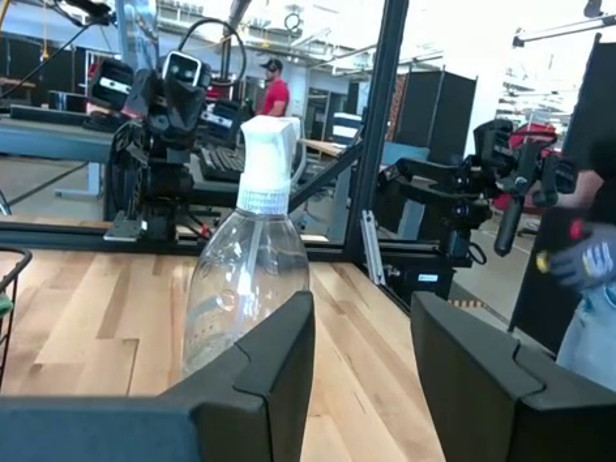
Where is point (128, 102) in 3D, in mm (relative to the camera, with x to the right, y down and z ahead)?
(-222, -159, 532)

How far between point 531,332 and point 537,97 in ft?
10.010

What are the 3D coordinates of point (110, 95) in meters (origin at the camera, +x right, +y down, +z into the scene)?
(-0.255, -0.175, 0.556)

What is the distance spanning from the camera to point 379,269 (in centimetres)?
76.3

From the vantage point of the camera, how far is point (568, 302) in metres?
2.434

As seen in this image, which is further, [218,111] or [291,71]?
[291,71]

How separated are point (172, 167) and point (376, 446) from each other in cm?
52.6

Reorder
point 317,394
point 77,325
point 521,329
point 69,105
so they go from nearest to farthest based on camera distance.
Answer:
point 317,394
point 77,325
point 69,105
point 521,329

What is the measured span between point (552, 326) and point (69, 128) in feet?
8.816

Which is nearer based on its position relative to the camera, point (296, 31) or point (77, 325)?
point (77, 325)

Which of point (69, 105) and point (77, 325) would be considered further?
point (69, 105)

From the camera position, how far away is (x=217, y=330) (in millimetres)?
270

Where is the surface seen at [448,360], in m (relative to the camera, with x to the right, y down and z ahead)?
(0.027, 0.025, 0.080)

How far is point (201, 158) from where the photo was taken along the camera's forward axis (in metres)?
1.318

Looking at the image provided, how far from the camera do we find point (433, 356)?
0.286 feet

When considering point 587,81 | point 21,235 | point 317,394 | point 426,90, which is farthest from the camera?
point 426,90

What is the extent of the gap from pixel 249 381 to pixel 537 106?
5.361 m

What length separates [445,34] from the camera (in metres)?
4.558

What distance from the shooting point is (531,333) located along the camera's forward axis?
8.764 feet

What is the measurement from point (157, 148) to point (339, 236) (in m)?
0.461

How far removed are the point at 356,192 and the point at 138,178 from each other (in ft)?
1.269

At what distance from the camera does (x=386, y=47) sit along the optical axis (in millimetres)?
744

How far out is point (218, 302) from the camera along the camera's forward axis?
267mm
